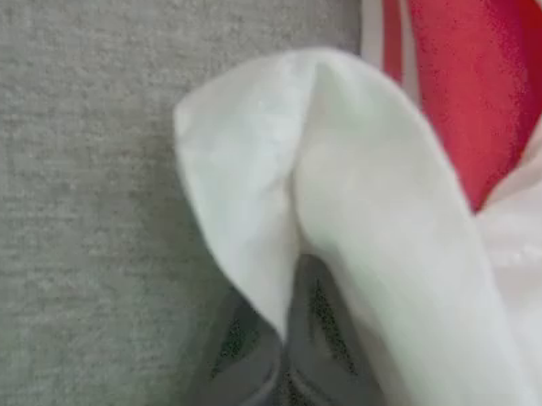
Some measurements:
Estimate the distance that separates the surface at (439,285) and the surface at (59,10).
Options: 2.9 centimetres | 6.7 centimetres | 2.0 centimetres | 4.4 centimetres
6.7 centimetres
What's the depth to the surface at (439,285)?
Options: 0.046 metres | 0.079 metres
0.079 metres
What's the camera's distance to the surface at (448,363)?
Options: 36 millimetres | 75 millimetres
75 millimetres
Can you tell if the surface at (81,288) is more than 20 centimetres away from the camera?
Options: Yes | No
No
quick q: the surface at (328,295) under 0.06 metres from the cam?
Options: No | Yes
No
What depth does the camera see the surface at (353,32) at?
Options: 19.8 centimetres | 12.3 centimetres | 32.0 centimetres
12.3 centimetres
